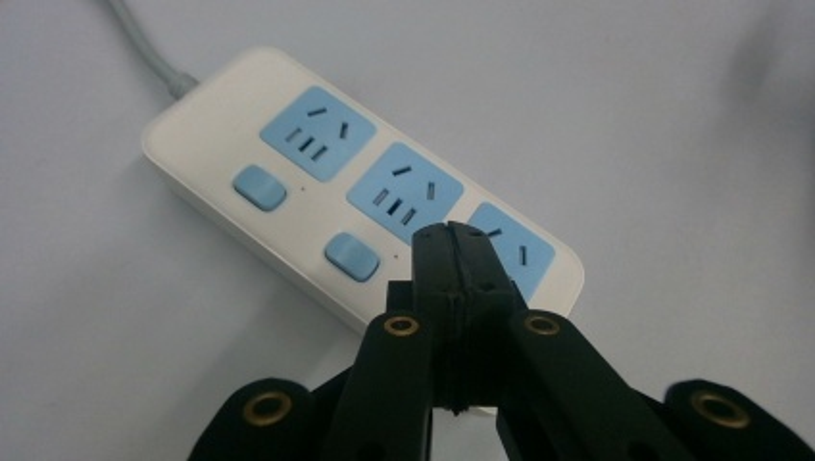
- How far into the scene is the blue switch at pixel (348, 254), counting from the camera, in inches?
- 5.8in or so.
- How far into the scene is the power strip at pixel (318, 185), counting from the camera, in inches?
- 6.1in or so.
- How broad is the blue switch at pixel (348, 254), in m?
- Around 0.012m across.
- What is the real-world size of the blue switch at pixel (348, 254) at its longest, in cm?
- I'd put the blue switch at pixel (348, 254) at 1.8cm.
